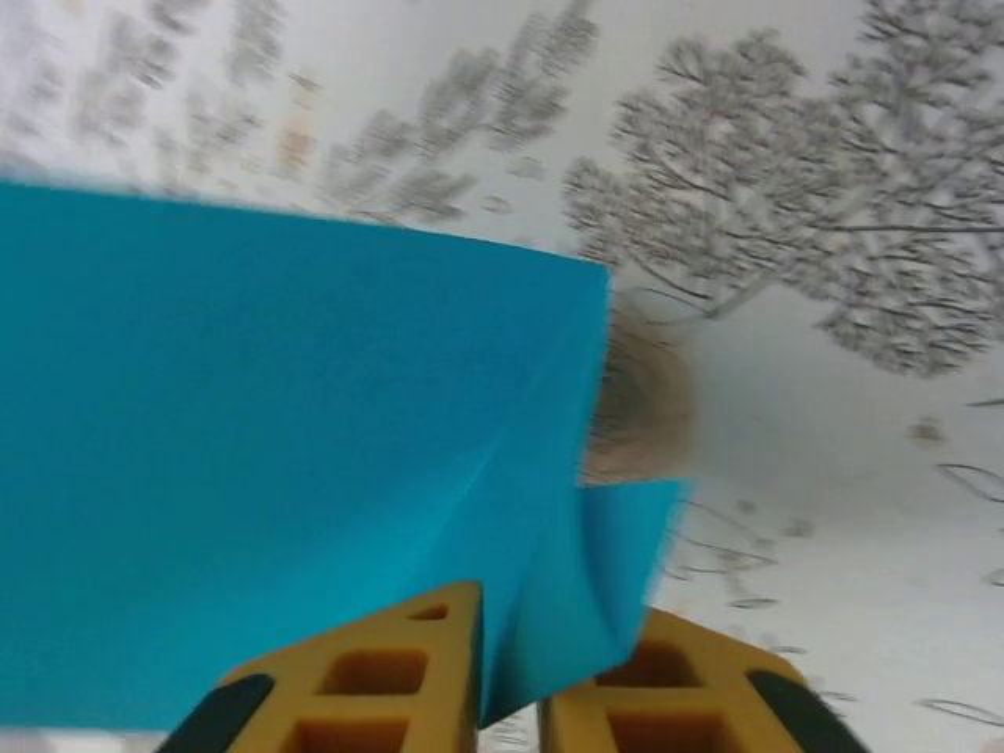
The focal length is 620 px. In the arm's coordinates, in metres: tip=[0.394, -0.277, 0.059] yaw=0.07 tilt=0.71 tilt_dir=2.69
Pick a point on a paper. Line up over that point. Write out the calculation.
Paper: pixel (284, 455)
Going straight down, the gripper lands at: (632, 524)
Error right in the image: about -0.042 m
Error up in the image: about 0.020 m
Image right, in the arm's axes = (cos(yaw), sin(yaw)) = (cos(0.07), sin(0.07)) = (0.998, 0.070)
Image up, in the arm's axes = (-sin(yaw), cos(yaw)) = (-0.070, 0.998)
Move = error right * image right + error up * image up = -0.042 * (0.998, 0.070) + 0.020 * (-0.070, 0.998) = (-0.043, 0.017) m
New position = tip + move = (0.394, -0.277) + (-0.043, 0.017) = (0.351, -0.260) m
Distance to move = sqrt((-0.043)^2 + 0.017^2) = 0.046 m
Lined up before moving (within 0.02 m)? 0.046 >= 0.02, so no
